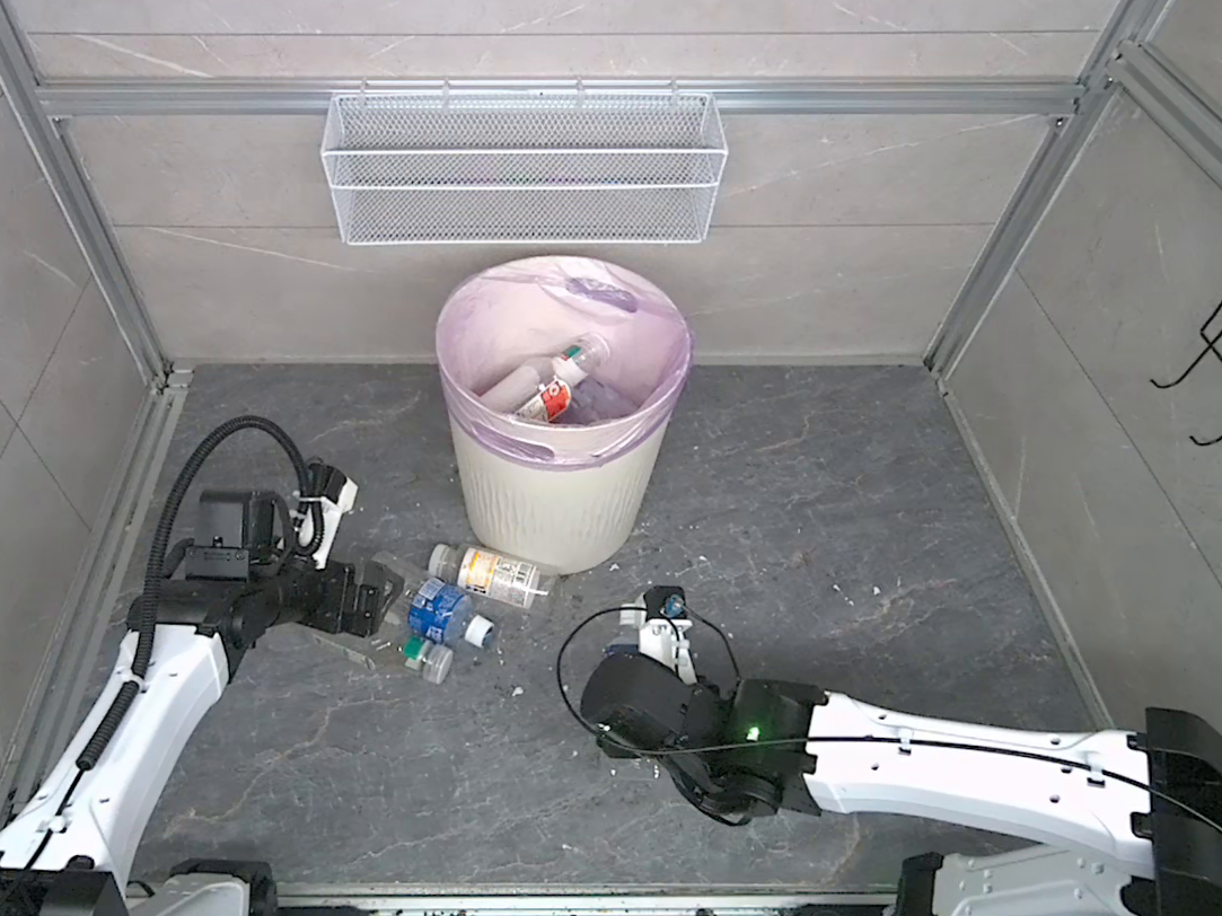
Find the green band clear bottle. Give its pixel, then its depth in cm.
(436, 662), 88.6 cm
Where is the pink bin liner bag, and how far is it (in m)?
(543, 359), 0.979 m
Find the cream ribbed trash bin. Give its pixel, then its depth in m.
(588, 519), 0.900 m
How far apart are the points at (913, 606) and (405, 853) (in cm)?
64.3
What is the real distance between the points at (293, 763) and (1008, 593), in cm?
85.5
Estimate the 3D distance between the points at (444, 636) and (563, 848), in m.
0.24
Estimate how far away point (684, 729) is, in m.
0.59
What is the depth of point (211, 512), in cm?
64.6
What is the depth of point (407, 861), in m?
0.80
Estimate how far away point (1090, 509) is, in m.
0.99
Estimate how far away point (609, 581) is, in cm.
100.5
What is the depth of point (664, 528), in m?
1.05
